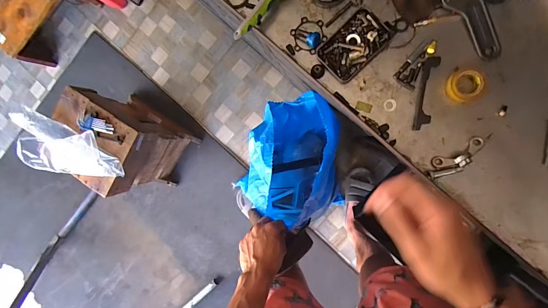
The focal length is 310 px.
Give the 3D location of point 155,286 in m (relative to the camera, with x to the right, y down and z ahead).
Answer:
(-0.590, 0.661, 1.528)

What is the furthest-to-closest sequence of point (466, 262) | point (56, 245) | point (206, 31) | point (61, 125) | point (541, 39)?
point (56, 245) → point (206, 31) → point (61, 125) → point (541, 39) → point (466, 262)

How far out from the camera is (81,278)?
1.592 meters

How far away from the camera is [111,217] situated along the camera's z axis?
1509 mm

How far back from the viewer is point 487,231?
38.8cm

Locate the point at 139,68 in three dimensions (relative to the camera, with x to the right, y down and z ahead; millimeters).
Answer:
(-632, -403, 1443)

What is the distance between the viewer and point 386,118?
0.413m

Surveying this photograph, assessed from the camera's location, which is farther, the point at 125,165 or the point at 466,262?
the point at 125,165

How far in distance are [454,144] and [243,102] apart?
1.058 metres

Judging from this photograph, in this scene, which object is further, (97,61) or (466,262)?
(97,61)

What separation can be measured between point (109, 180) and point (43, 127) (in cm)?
26.9

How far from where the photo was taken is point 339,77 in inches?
16.40

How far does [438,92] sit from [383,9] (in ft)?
0.427

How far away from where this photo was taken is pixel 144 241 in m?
1.530

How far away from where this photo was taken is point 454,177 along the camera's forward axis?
39.7cm

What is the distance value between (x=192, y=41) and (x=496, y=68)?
1.248m

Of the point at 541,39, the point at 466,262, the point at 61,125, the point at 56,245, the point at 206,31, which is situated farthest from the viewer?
the point at 56,245

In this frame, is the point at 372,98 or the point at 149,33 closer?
the point at 372,98

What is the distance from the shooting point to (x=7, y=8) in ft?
4.101

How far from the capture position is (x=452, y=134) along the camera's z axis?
1.306 feet

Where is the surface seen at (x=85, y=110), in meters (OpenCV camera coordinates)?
(-0.616, -0.142, 1.008)

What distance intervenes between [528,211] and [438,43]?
24.2 cm

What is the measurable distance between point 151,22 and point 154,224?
0.924 m
